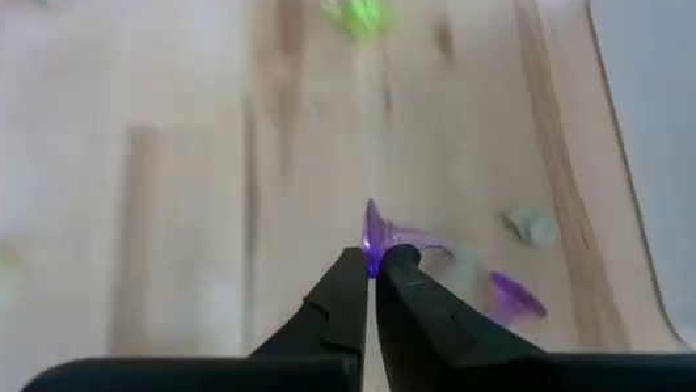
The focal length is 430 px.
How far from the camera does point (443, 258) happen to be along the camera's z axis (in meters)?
0.158

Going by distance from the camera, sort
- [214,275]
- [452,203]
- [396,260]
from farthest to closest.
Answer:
[452,203] > [214,275] > [396,260]

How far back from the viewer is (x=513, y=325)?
15.4 centimetres

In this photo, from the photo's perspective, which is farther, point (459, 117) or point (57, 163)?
point (459, 117)

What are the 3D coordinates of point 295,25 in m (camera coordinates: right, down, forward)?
(-0.022, -0.071, 0.178)

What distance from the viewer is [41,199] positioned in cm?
14.3

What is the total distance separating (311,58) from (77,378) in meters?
0.158

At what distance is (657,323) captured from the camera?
16.3cm

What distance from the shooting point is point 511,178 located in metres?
0.172

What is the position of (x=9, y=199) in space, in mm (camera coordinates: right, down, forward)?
(-116, 1, 141)

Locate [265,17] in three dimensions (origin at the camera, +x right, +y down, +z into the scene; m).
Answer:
(-0.034, -0.074, 0.177)

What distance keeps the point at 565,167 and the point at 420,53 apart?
77 mm

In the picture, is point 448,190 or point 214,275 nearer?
point 214,275

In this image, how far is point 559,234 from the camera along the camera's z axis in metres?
0.168

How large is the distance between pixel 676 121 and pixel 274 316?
0.524 ft

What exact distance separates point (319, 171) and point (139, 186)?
65mm

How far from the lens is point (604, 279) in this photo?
0.165m

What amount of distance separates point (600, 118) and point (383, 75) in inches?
3.83

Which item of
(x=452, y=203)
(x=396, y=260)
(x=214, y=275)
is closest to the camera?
(x=396, y=260)

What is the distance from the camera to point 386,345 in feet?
0.301

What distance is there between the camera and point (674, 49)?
156 millimetres

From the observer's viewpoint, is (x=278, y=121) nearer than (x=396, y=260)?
No

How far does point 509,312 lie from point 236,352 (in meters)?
0.097
